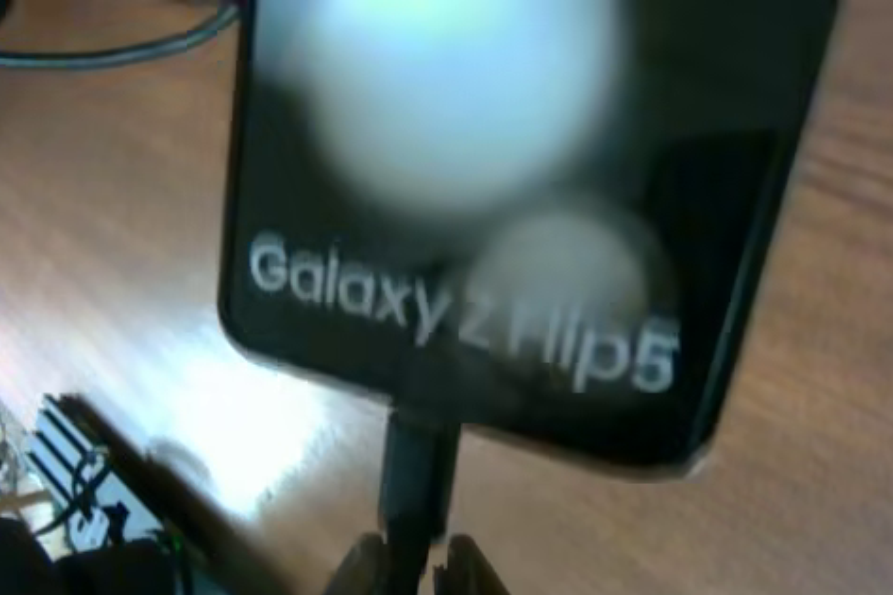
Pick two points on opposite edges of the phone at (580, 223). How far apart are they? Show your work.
Actual size: about 6.8 cm
Edges: (228, 195), (771, 239)
Size in the image = sqrt((771 - 228)^2 + (239 - 195)^2) = 545 px
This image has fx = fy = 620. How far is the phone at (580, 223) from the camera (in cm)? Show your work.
Distance from the camera = focal length * actual size / size in the image = 620 * 6.8 / 545 = 7.7 cm
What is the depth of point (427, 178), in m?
0.074
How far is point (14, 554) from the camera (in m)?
0.305
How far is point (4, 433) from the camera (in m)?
2.114
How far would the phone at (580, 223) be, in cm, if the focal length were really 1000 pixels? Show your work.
Distance from the camera = focal length * actual size / size in the image = 1000 * 6.8 / 545 = 12.5 cm
